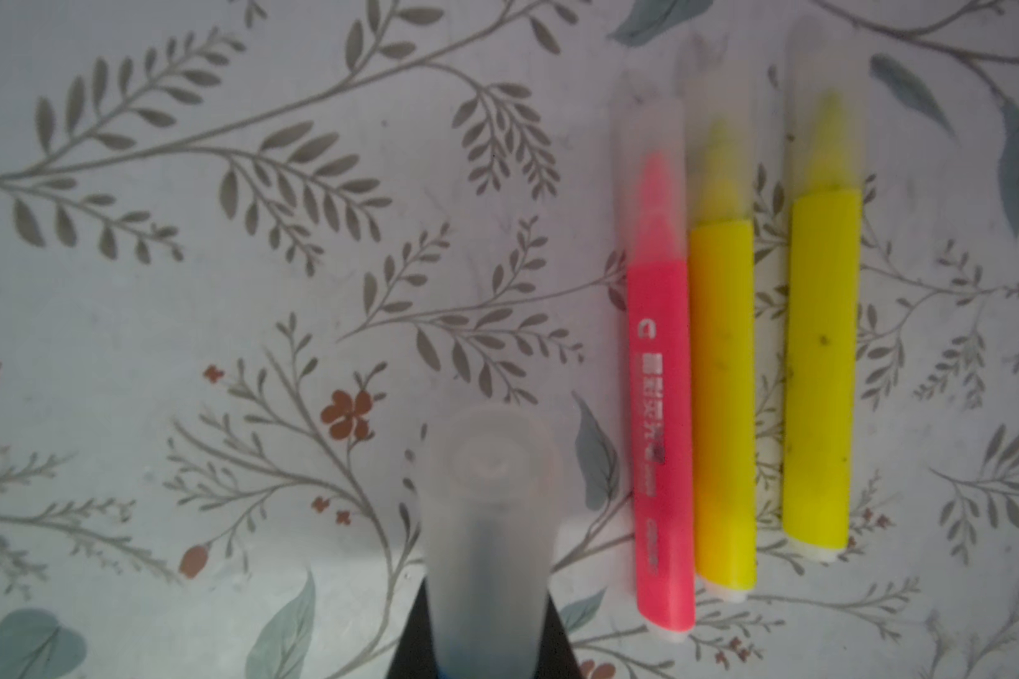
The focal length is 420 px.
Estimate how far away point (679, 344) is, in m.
0.106
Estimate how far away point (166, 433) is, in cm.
10.1
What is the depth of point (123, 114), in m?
0.093
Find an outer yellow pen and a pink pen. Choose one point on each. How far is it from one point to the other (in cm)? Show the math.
Outer yellow pen: pixel (827, 91), depth ≈ 11.9 cm
Pink pen: pixel (653, 231), depth ≈ 10.9 cm
Difference across the image ≈ 6.7 cm
Depth difference = 11.9 - 10.9 = 1.0 cm
Total distance = √(difference across the image² + depth difference²) = √(6.7² + 1.0²) = 6.8 cm
